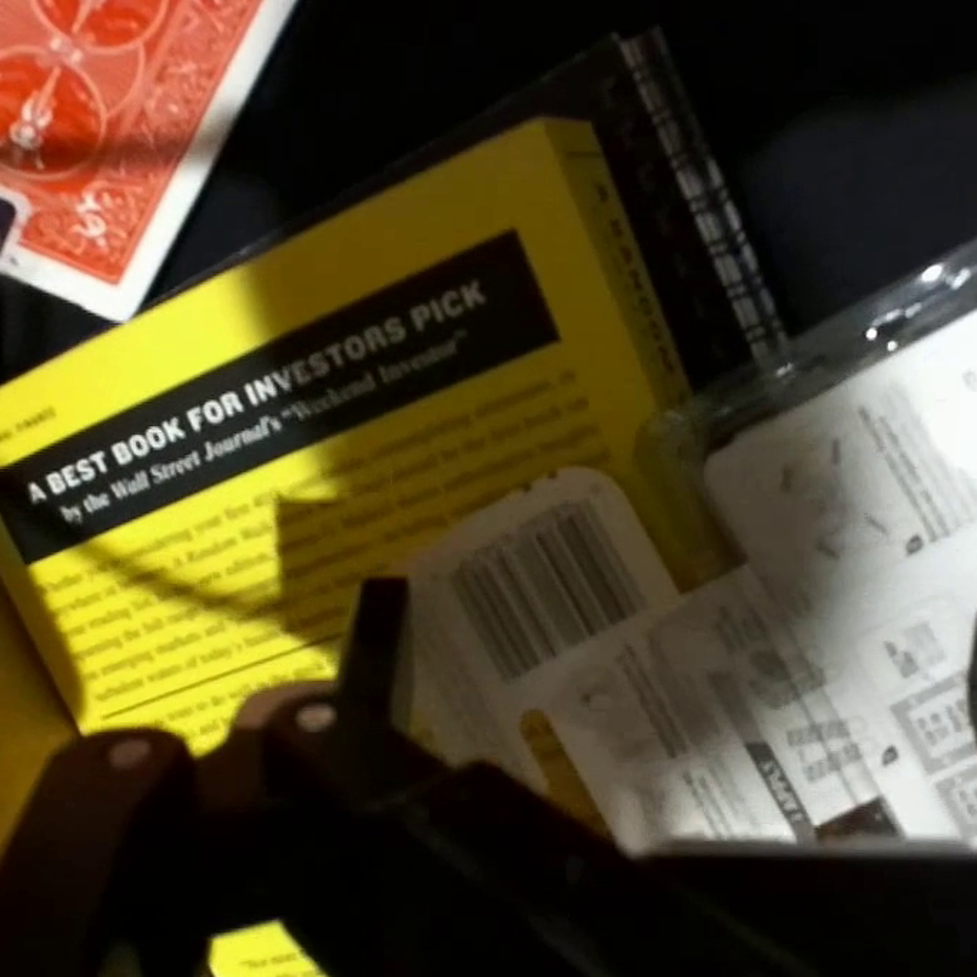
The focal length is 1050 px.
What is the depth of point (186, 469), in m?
0.196
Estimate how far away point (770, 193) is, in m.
0.201
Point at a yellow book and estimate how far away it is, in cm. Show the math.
Pixel: (226, 545)
Edges: (10, 591), (660, 313)
Span in pixels = sqrt((660 - 10)**2 + (591 - 313)**2) = 707 px
Real span ~ 13.9 cm
Distance from the camera = focal length * real span / span in pixels = 1050 * 13.9 / 707 = 20.6 cm
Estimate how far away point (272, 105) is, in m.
0.220
